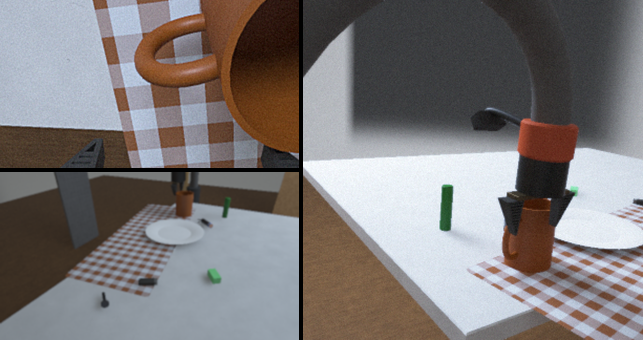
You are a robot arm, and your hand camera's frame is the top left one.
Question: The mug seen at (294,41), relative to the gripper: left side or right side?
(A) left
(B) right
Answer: (B) right

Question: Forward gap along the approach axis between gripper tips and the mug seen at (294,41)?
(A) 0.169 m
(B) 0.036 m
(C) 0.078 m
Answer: (C) 0.078 m

